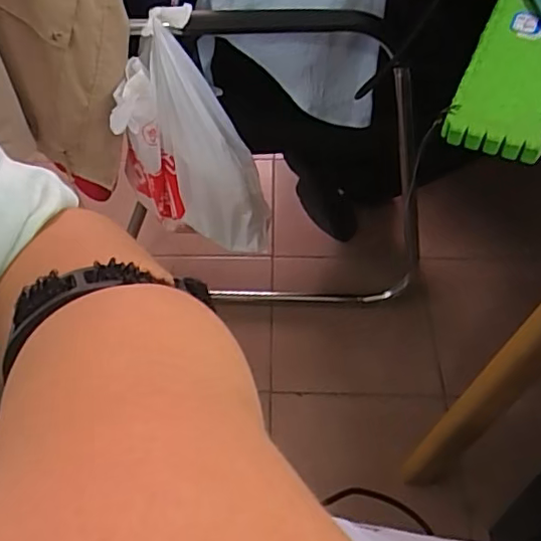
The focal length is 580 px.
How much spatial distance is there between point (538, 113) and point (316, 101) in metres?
0.501

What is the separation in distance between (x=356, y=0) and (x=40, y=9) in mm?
414

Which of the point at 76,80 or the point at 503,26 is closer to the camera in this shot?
the point at 503,26

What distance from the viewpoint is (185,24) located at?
2.440 ft

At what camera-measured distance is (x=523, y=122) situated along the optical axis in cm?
36.7

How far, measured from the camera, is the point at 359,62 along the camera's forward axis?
2.653ft

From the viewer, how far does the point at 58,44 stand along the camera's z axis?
71.4cm

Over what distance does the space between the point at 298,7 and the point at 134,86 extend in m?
0.247

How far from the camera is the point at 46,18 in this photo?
69.1 centimetres

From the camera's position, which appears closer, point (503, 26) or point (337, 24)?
point (503, 26)

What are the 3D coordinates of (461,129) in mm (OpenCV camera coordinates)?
(121, -91, 369)

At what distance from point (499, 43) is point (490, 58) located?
0.078 ft

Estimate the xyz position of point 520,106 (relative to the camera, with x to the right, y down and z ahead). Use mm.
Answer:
(162, -108, 377)

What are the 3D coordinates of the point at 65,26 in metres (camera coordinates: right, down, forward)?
(-0.261, -0.311, 0.704)

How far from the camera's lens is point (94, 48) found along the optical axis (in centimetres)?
72.9

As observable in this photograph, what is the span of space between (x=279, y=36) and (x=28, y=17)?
1.064 feet

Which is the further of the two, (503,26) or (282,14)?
(282,14)

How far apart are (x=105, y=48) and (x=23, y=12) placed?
0.107 metres

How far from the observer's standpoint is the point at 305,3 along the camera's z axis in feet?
2.493

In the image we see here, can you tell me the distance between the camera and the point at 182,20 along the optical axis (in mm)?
740

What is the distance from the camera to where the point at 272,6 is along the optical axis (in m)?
0.757
